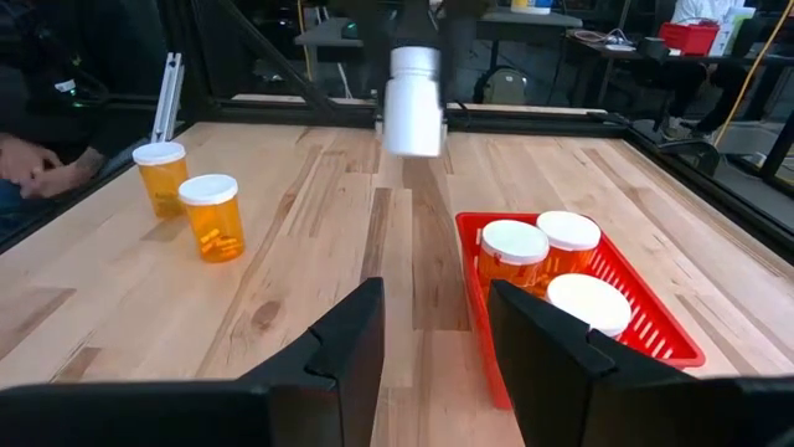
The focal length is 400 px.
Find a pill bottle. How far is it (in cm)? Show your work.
Position in the image: (207, 191)
Edges: (204, 176), (231, 258)
Size in pixels = sqrt((231 - 204)^2 + (258 - 176)^2) = 86 px
True size: about 7.4 cm
Distance from the camera = focal length * true size / size in pixels = 400 * 7.4 / 86 = 34.4 cm
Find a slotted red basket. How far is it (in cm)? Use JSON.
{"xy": [654, 334], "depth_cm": 23.8}
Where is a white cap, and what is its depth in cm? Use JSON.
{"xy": [579, 293], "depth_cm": 23.1}
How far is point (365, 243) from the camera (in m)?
0.39
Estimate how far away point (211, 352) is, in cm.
27.0
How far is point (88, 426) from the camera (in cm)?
3.6
